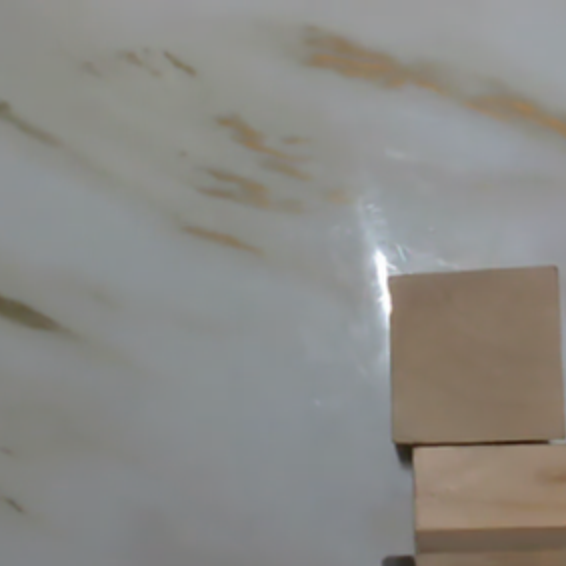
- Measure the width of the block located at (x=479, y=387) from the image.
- 4.6 cm
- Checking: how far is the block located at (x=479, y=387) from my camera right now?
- 25.0 cm
